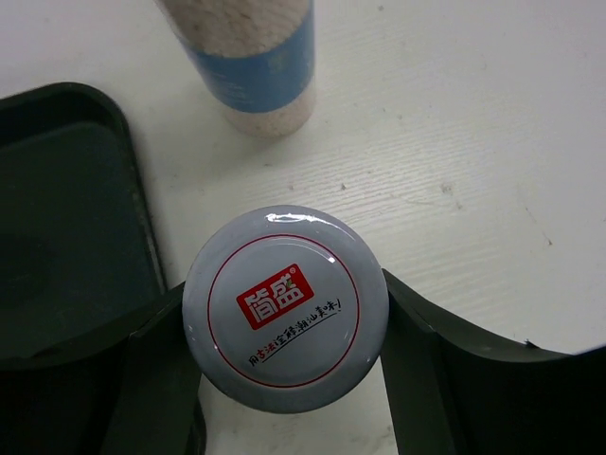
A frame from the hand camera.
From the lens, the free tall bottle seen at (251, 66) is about 0.144 m away.
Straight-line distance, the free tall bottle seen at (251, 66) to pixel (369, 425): 0.193 m.
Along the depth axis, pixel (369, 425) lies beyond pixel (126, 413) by 0.132 m.
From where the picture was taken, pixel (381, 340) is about 0.107 m away.
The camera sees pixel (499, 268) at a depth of 0.214 m.
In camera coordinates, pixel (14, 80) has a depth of 0.237 m.
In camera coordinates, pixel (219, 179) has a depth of 0.225 m.
